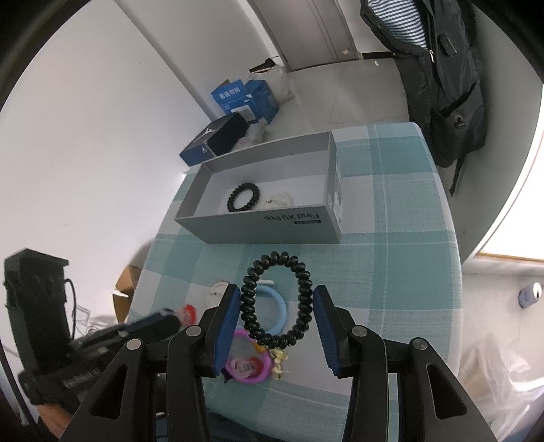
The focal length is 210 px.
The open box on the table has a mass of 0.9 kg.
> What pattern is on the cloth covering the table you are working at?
It has a checked pattern of pale blue-green and whitish squares.
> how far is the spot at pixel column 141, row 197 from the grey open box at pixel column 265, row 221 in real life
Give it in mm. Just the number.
995
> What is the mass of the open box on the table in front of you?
The open box has a mass of 0.9 kg.
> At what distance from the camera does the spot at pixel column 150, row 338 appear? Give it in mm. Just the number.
123
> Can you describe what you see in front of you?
My black gripper fingers are around a dark beaded ring above a cloth-covered table, with a few colourful rings and small trinkets beneath it. Further back is an open grey box with a dark ring inside, and some blue boxes sit behind it. A backpack is at the upper right, beyond the table.
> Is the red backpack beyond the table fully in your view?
The backpack is black, not red, and its top is cut off by the edge of the view.
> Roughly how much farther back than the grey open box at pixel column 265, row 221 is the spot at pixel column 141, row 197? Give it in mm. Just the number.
703
